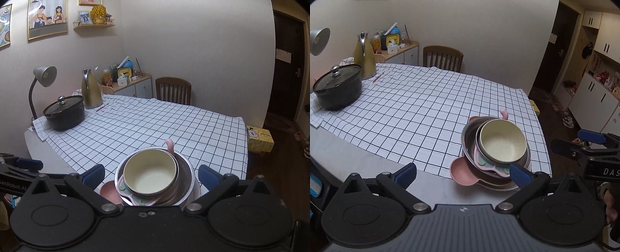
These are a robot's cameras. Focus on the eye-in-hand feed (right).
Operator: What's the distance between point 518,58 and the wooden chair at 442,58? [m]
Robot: 0.749
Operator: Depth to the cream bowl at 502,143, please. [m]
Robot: 0.353
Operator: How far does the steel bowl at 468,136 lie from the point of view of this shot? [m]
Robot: 0.345
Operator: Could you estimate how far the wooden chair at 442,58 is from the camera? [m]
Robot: 1.350
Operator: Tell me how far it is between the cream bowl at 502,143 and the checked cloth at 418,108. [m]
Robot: 0.336
